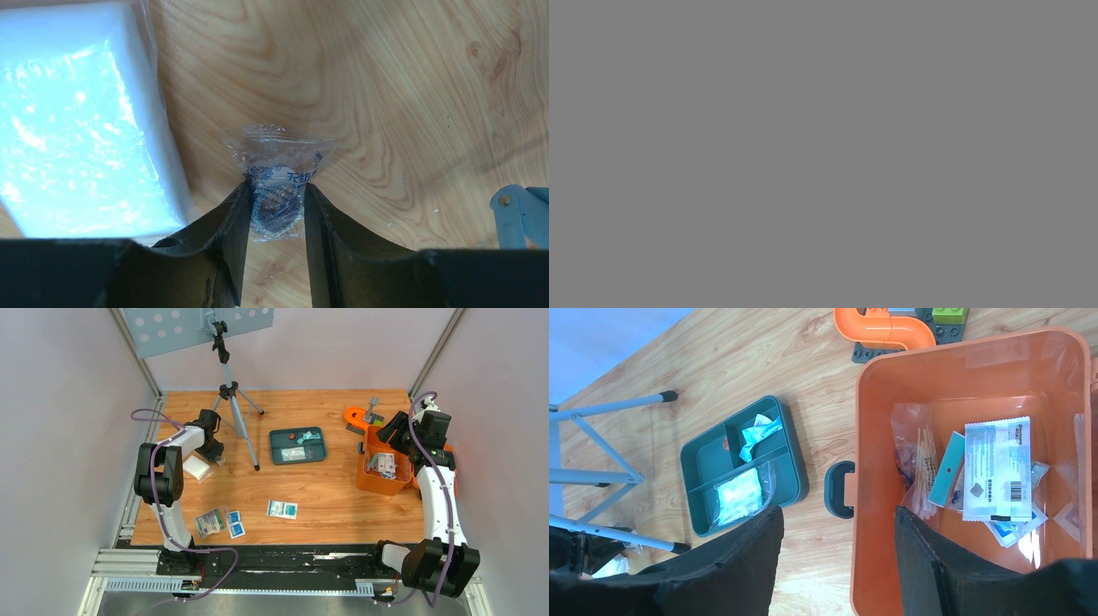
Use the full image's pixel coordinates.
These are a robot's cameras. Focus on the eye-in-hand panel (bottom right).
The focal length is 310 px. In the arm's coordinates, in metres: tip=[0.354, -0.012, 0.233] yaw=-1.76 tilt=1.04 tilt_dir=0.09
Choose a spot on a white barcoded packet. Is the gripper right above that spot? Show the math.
White barcoded packet: at (998, 468)
Spot straight below the gripper: (926, 509)
Gap right in the image ≈ 0.074 m
Gap up in the image ≈ 0.039 m
Image right, in the arm's axes = (cos(yaw), sin(yaw)) = (cos(-1.76), sin(-1.76)) = (-0.188, -0.982)
Image up, in the arm's axes = (-sin(yaw), cos(yaw)) = (0.982, -0.188)
Move = gap right · image right + gap up · image up = 0.074 · (-0.188, -0.982) + 0.039 · (0.982, -0.188) = (0.024, -0.080) m
New position = tip + move = (0.354, -0.012) + (0.024, -0.080) = (0.378, -0.092) m
Length of the move = √(0.024² + (-0.080)²) = 0.084 m
Lined up (within 0.02 m)? 0.084 ≥ 0.02, so no
